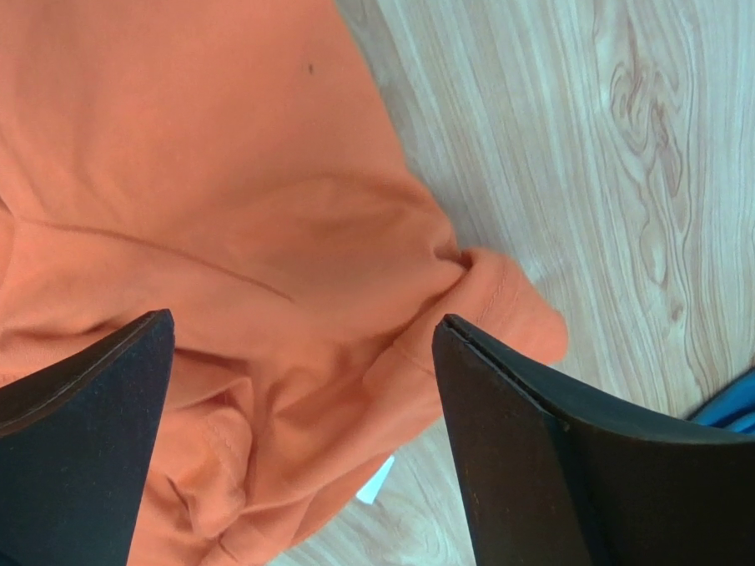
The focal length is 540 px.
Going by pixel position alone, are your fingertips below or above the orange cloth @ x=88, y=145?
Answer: Below.
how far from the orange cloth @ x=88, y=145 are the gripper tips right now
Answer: 9.5 centimetres.
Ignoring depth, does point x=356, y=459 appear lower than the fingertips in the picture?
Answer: Yes.
